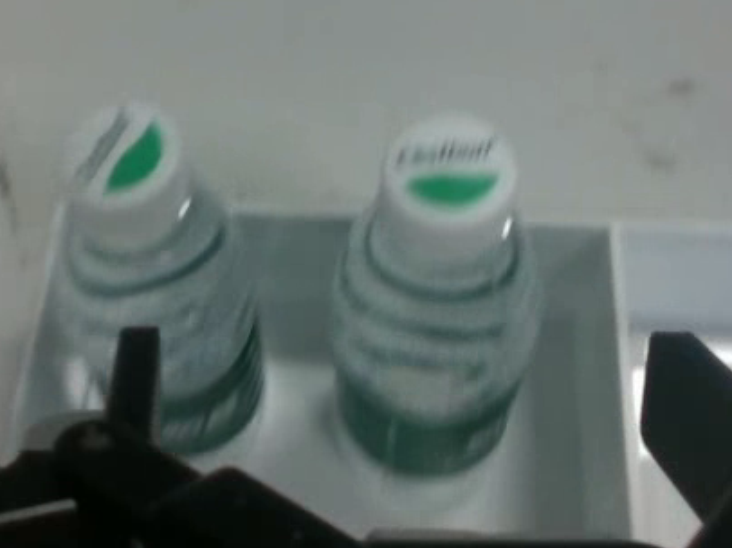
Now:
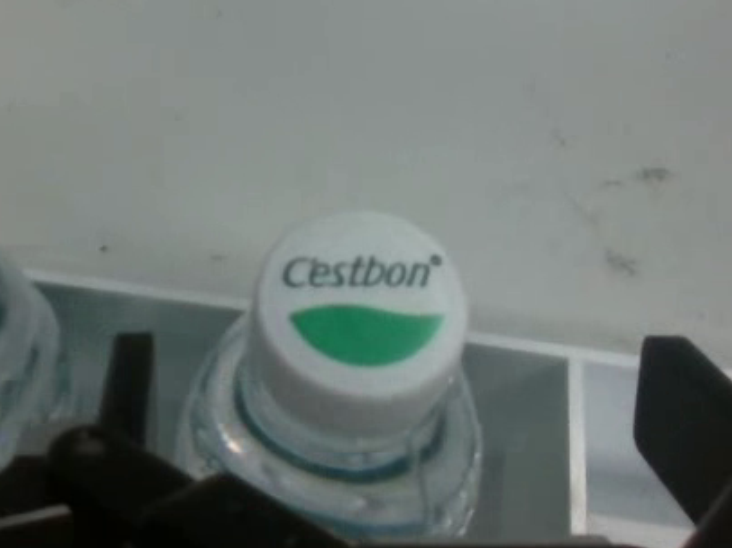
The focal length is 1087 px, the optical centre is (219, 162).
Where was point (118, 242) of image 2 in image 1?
[252, 182]
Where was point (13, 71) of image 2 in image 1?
[152, 57]
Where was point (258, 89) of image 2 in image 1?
[349, 51]
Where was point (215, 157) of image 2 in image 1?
[321, 109]
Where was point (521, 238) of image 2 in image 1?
[575, 149]
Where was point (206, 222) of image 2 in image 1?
[319, 161]
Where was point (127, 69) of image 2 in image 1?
[242, 46]
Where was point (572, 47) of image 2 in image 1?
out of view
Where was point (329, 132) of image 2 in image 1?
[410, 80]
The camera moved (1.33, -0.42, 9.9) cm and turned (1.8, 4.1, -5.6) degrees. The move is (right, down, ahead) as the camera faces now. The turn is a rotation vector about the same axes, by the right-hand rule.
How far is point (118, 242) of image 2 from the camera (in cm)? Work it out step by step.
Match in image 1: (252, 182)
Lens distortion: small
Corrected for the turn = (252, 182) rotated by (-1.8, -4.1, 5.6) degrees = (171, 215)
Shift in x = 171 - 118 = 53 px
Pixels from centre = 171 - 219 = -48 px
Depth = (focal length * move right - pixels from centre * move ahead) / shift = (1087 * 1.33 - (-48) * 9.9) / 53 = (1445.71 - (-475.2)) / 53 = 1920.91 / 53 = 36.2 cm
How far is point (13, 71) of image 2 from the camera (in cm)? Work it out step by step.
Match in image 1: (152, 57)
Lens distortion: small
Corrected for the turn = (152, 57) rotated by (-1.8, -4.1, 5.6) degrees = (83, 81)
Shift in x = 83 - 13 = 70 px
Pixels from centre = 83 - 219 = -136 px
Depth = (focal length * move right - pixels from centre * move ahead) / shift = (1087 * 1.33 - (-136) * 9.9) / 70 = (1445.71 - (-1346.4)) / 70 = 2792.11 / 70 = 39.9 cm
